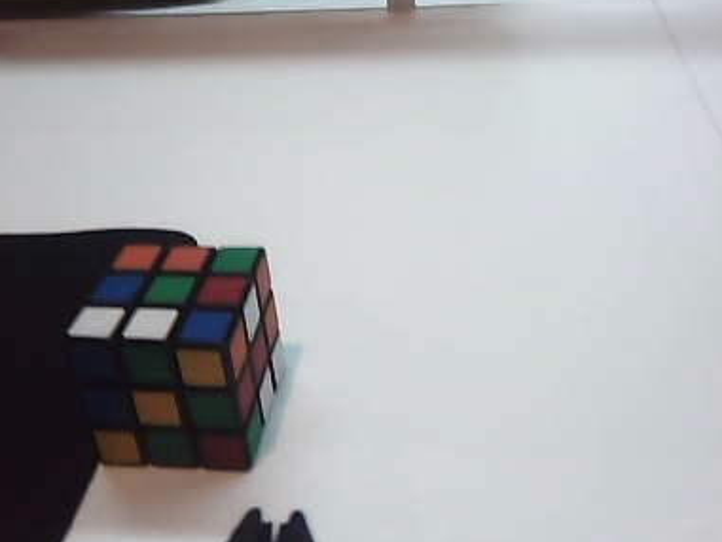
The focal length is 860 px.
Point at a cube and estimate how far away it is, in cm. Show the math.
Pixel: (173, 338)
Edges: (171, 465), (179, 247)
Size in pixels = √((179 - 171)² + (465 - 247)²) = 218 px
Real size ≈ 7.8 cm
Distance = focal length × real size / size in pixels = 860 × 7.8 / 218 = 30.8 cm
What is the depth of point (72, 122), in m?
0.57
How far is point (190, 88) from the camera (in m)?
0.61
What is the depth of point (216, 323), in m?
0.28
